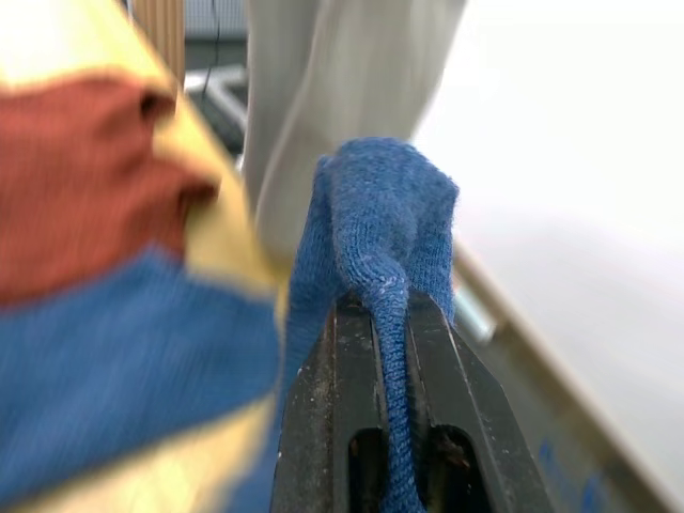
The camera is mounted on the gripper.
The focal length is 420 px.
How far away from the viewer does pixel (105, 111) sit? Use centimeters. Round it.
30

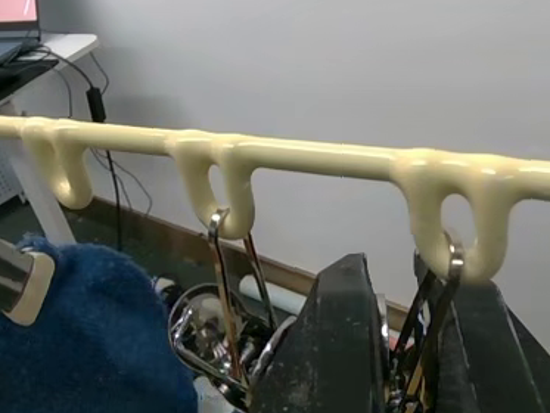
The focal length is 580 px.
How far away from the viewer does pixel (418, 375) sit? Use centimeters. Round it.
8

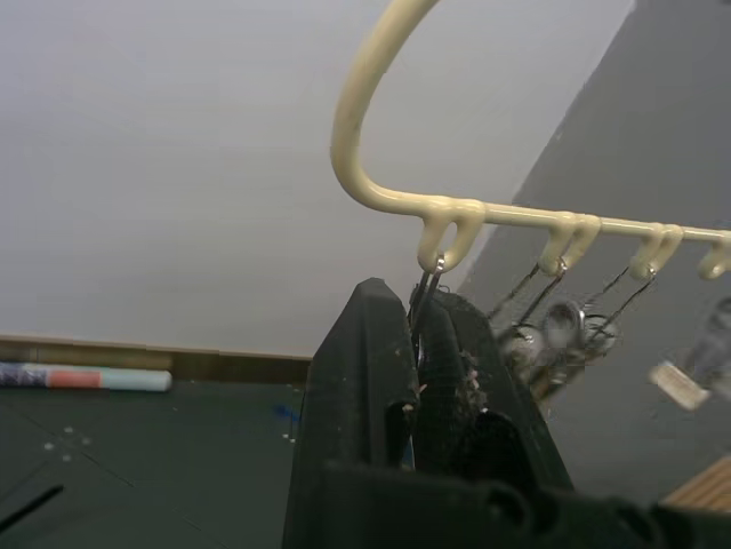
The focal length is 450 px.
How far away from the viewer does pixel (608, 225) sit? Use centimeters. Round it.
13

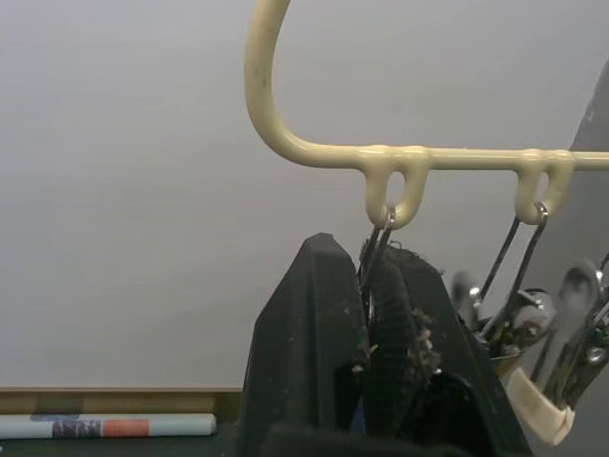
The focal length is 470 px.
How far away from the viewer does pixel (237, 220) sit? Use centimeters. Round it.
62

